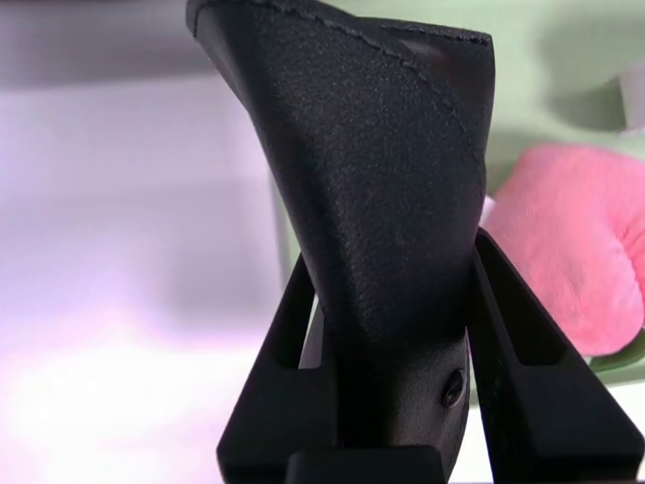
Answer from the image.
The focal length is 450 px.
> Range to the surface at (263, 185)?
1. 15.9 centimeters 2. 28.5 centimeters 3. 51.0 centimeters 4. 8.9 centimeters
2
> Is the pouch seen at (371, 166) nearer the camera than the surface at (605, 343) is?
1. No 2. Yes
2
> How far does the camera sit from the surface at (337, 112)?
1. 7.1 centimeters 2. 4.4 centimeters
1
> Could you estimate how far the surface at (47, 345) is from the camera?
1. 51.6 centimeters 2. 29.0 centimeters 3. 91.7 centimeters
2
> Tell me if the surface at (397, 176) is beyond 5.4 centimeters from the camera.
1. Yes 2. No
1
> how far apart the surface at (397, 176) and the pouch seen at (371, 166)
0.6 centimeters
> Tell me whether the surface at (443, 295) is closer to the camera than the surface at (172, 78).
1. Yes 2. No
1
